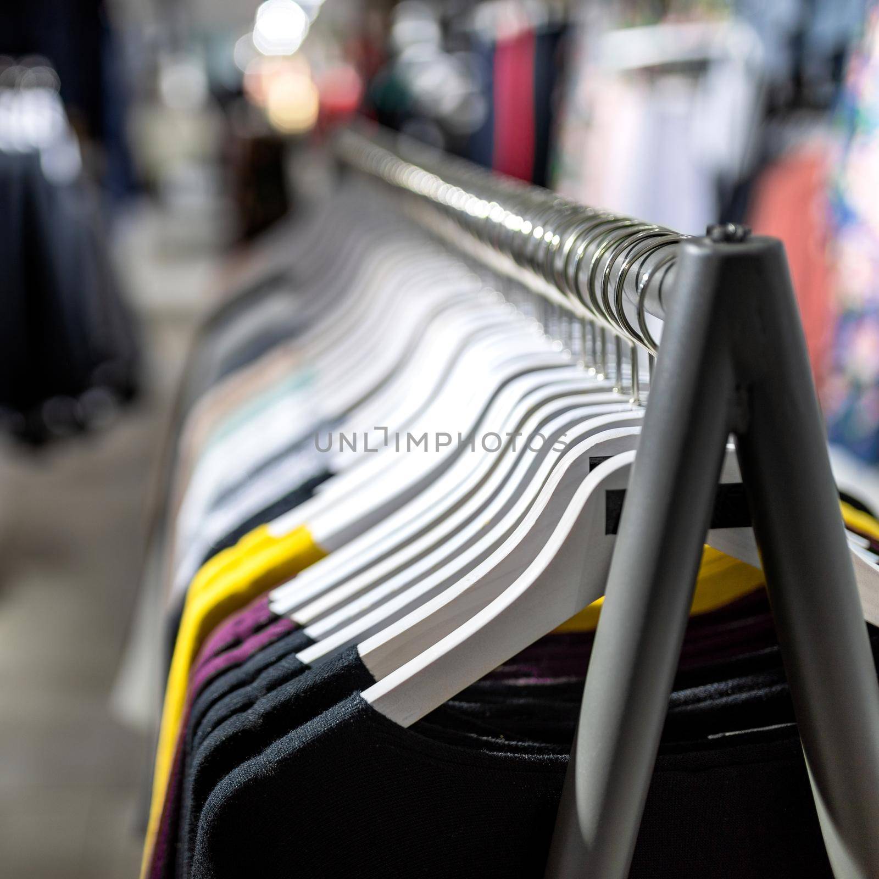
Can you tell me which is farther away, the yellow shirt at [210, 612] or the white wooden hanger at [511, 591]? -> The yellow shirt
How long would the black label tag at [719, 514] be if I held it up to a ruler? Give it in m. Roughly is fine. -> Approximately 0.08 meters
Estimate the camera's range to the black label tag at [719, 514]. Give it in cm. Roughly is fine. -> Approximately 82 centimeters
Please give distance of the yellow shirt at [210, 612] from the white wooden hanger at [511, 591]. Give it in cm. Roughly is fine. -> Approximately 28 centimeters
